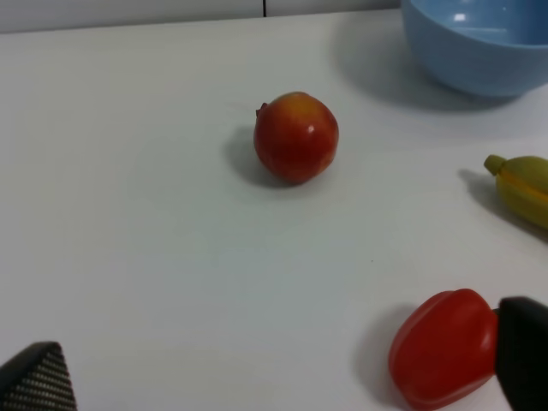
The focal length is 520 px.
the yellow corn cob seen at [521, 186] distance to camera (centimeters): 41.4
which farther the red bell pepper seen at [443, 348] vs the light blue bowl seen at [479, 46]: light blue bowl
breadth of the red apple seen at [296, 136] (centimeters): 7.3
